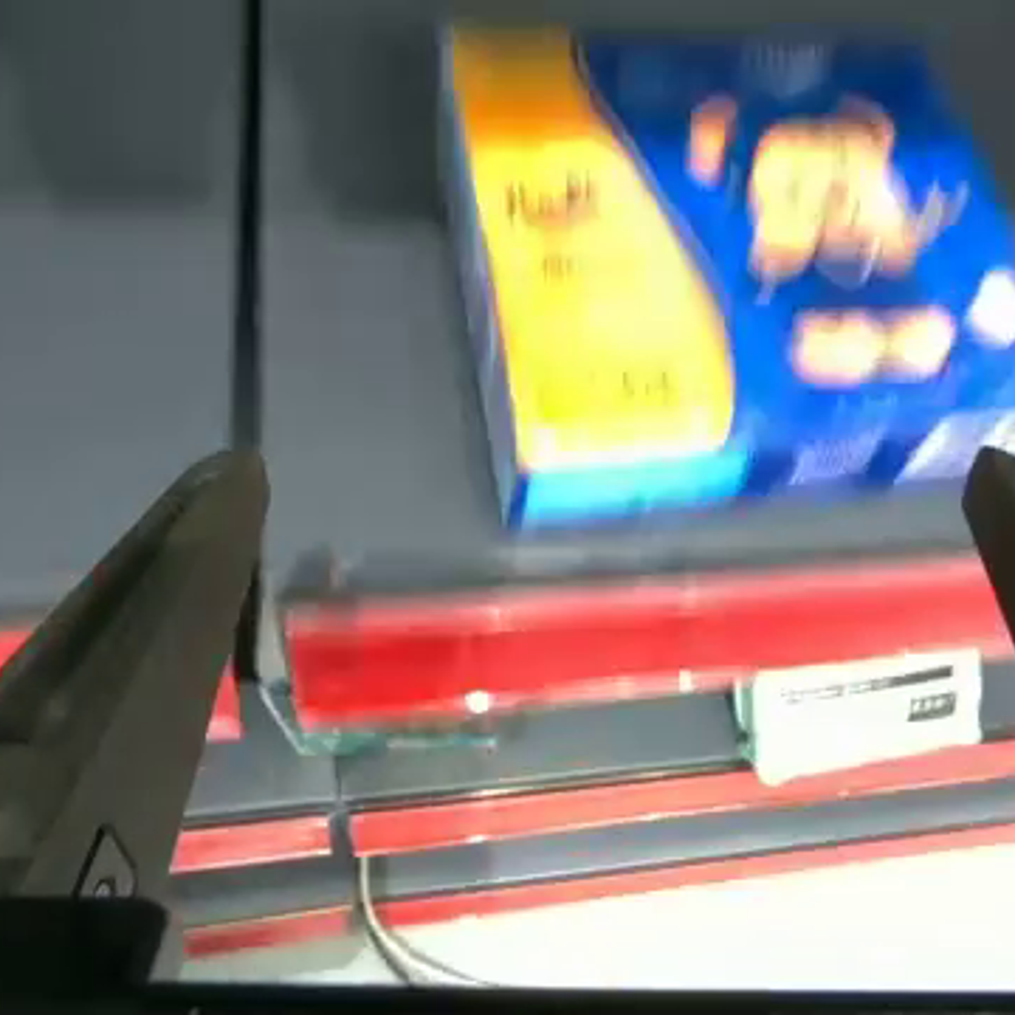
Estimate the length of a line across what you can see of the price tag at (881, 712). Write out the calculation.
True span ≈ 18.3 cm
Edge pixels: (739, 732), (982, 698)
Span in the image = sqrt((982 - 739)^2 + (732 - 698)^2) = 245 px
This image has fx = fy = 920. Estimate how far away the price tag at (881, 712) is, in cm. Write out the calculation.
Depth = focal length * true span / span in the image = 920 * 18.3 / 245 = 68.7 cm
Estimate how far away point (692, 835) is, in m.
0.723
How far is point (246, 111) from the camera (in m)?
0.323
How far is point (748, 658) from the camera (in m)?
0.291
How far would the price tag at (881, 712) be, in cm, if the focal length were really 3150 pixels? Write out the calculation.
Depth = focal length * true span / span in the image = 3150 * 18.3 / 245 = 235.3 cm
